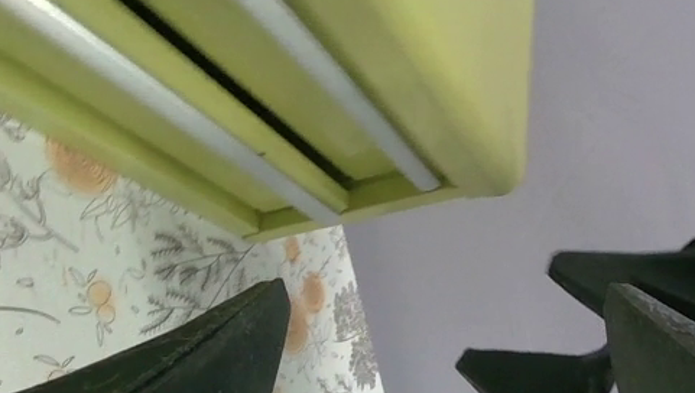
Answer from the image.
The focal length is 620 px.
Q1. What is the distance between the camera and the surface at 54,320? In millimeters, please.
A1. Roughly 279 millimeters.

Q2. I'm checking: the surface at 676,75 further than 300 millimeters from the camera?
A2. yes

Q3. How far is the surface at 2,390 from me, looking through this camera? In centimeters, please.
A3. Depth: 25.4 centimeters.

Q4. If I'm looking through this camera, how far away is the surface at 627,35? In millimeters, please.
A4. About 460 millimeters from the camera.

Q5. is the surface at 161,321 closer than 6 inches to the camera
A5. no

